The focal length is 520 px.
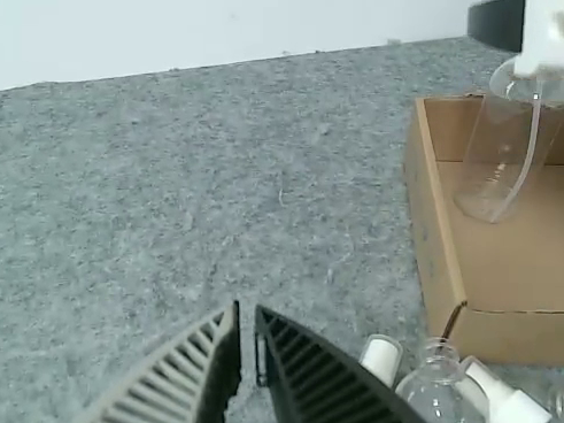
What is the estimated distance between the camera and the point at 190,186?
31.5 centimetres

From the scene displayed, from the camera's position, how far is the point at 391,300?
0.832ft

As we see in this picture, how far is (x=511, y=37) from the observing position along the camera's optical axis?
0.656 ft

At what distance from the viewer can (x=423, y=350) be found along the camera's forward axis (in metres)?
0.234

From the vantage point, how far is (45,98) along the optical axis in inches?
15.24

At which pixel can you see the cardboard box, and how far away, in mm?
(527, 253), 277 mm

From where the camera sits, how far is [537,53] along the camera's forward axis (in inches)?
7.37

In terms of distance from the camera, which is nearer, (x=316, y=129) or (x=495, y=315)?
(x=495, y=315)

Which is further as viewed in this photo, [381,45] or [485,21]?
[381,45]

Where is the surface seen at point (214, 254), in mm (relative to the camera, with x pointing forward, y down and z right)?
(276, 23, -36)

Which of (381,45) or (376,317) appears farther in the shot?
(381,45)

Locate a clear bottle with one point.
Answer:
(501,141)

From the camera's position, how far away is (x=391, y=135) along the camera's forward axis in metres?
0.346

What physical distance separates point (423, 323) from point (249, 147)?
0.161 metres

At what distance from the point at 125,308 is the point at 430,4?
342 mm

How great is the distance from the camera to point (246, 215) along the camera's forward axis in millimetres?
296

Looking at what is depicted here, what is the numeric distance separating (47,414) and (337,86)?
0.922 feet

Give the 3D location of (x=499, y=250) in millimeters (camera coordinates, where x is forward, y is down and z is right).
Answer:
(280, 21, 118)

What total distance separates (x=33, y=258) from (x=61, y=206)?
39 millimetres
